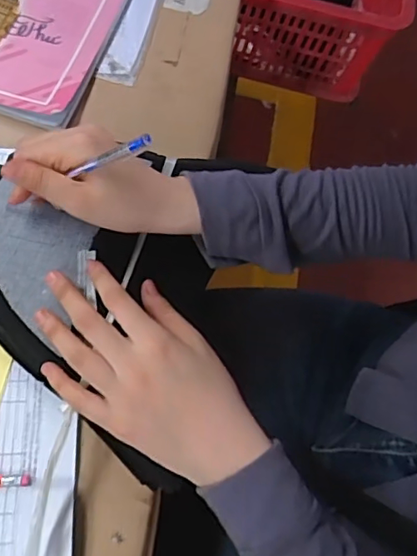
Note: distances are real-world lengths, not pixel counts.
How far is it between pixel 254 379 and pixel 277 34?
49.7 centimetres

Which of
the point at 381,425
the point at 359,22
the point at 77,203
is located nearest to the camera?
the point at 77,203

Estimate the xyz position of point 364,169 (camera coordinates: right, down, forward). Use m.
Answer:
(0.129, -0.093, 0.445)

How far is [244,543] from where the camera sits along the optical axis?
0.358m

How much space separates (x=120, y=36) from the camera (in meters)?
0.518

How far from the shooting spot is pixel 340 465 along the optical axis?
483 millimetres

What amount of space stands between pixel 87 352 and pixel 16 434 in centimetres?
10.4

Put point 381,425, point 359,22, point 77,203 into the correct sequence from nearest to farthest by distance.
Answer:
1. point 77,203
2. point 381,425
3. point 359,22

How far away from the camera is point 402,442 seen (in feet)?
1.479

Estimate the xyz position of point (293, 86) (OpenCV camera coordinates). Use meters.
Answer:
(0.137, -0.309, 0.823)

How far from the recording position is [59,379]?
367mm

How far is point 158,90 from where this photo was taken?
51.5 cm

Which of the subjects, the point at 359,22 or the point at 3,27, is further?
the point at 359,22

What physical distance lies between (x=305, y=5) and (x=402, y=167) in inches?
13.45

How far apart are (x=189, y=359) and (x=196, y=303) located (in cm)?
22.5

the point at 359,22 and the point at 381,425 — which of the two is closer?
the point at 381,425

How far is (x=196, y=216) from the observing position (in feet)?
1.253

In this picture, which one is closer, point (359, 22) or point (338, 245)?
point (338, 245)

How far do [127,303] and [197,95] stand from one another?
0.259 m

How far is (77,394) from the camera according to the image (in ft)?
1.197

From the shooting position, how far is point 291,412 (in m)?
0.570

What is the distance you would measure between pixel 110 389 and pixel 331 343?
29.0 cm

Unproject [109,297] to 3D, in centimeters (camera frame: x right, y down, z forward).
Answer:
(-7.0, 1.1, 37.1)
